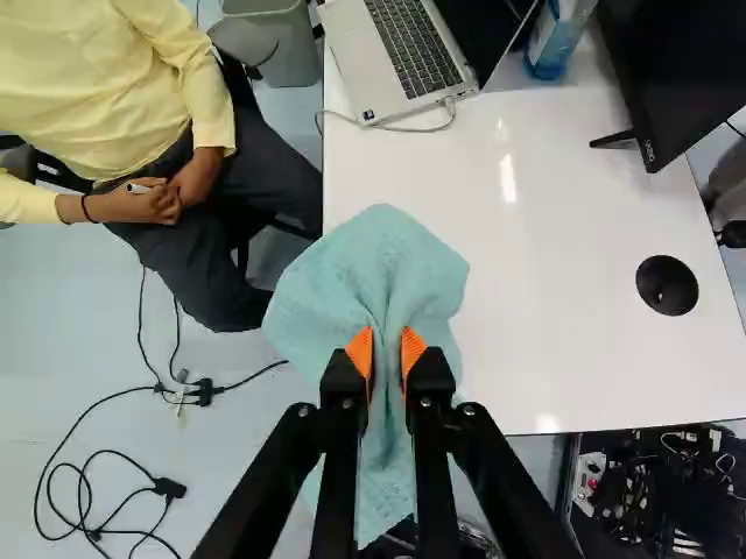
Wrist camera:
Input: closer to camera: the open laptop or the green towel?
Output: the green towel
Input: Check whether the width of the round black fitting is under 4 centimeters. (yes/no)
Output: no
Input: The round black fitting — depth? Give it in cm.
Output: 38.9 centimeters
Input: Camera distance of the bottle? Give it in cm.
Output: 43.6 centimeters
